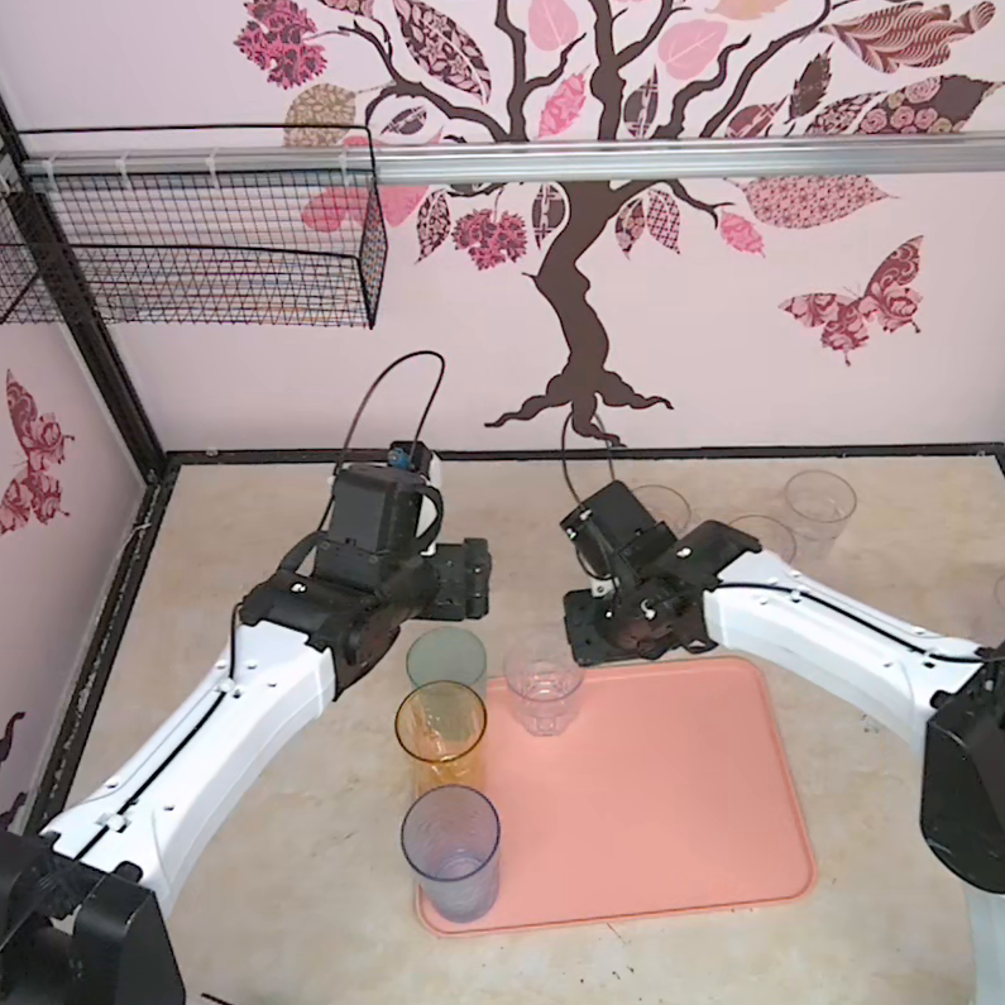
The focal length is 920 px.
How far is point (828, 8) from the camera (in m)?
0.853
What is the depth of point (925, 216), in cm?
105.5
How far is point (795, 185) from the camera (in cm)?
100.0
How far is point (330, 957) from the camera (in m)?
0.846
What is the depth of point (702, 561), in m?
0.653
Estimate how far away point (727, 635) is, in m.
0.647
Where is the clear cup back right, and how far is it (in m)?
(813, 508), 1.127 m
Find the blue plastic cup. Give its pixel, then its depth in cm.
(451, 832), 80.3 cm
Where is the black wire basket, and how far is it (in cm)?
(92, 228), 96.1 cm
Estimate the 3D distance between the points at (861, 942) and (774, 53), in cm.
84.5
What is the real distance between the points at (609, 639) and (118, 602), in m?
0.687
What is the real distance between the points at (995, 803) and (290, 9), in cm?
86.3
